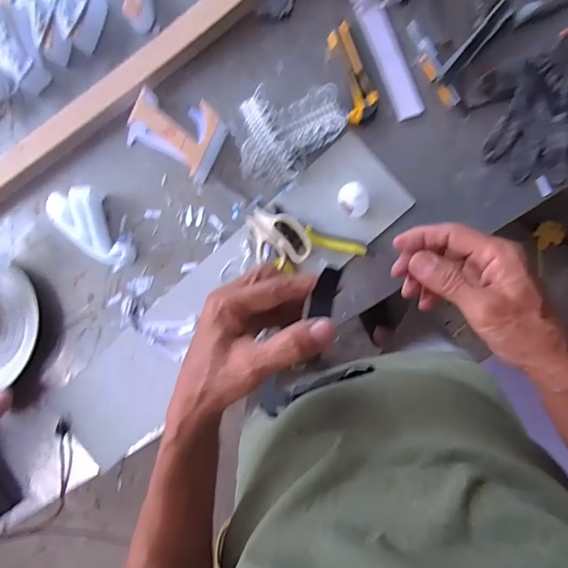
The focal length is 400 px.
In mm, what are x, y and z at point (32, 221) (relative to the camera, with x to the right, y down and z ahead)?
(-392, -98, 631)

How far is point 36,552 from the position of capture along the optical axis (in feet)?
4.592

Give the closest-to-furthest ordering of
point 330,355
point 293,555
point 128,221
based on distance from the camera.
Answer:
1. point 293,555
2. point 128,221
3. point 330,355

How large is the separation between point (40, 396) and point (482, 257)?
66.4cm

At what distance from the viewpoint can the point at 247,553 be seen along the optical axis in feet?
0.926

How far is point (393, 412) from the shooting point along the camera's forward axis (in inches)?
12.80

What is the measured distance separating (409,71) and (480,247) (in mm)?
371

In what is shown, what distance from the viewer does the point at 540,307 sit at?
0.284m

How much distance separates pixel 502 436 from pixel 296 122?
0.449 m

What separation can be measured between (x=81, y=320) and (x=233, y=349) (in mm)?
429

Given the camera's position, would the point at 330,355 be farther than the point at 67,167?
Yes

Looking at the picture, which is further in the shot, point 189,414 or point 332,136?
point 332,136

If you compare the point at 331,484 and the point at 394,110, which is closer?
the point at 331,484

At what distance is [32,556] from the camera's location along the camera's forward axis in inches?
54.91

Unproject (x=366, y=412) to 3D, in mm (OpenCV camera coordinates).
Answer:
(67, 104, 328)

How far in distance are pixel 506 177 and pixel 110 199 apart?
0.575m

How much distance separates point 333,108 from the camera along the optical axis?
559 millimetres

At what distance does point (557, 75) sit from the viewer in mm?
533

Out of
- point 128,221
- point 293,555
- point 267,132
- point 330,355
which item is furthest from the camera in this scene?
point 330,355

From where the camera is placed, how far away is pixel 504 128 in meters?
0.549

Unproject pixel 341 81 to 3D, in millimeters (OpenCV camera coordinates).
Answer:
(81, -285, 571)

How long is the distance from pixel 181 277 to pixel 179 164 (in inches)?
6.67

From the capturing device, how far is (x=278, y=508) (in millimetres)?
292
